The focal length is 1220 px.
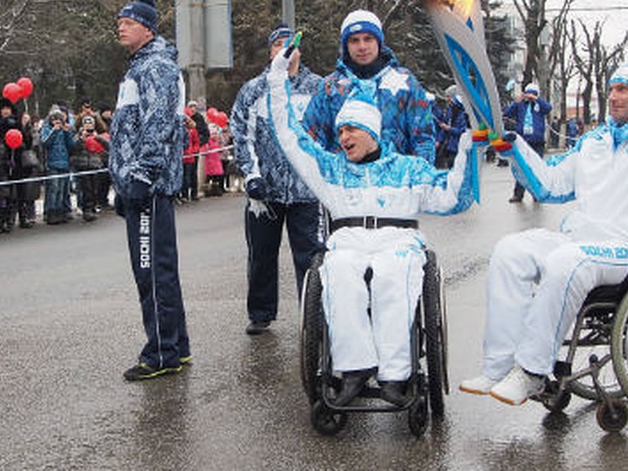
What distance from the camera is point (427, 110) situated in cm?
638

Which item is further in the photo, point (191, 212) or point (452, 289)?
point (191, 212)

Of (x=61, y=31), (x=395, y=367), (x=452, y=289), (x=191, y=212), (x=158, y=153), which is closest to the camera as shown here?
(x=395, y=367)

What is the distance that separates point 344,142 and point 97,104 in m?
36.5

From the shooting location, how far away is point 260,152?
7876 mm

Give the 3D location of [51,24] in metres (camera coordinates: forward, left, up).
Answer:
(37.31, 8.11, 6.53)

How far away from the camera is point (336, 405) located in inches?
212

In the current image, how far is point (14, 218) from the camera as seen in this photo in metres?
17.3

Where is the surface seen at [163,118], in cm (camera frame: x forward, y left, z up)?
(657, 82, 64)

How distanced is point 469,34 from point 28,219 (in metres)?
13.3

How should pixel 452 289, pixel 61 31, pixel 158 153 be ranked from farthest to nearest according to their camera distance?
pixel 61 31
pixel 452 289
pixel 158 153

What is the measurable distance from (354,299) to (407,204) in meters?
0.59

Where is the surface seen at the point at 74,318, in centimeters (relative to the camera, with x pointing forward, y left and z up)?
(889, 175, -61)

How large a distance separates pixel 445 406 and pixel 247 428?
39.7 inches

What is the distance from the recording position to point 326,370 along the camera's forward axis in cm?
546

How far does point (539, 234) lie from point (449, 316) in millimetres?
2722

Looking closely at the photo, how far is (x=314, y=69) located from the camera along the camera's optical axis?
44.6 meters

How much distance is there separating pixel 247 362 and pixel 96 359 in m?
0.93

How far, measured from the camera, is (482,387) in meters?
5.70

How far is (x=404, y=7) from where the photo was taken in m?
44.9

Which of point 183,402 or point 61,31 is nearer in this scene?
point 183,402

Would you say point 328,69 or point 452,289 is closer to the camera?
point 452,289

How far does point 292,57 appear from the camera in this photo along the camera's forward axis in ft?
19.9
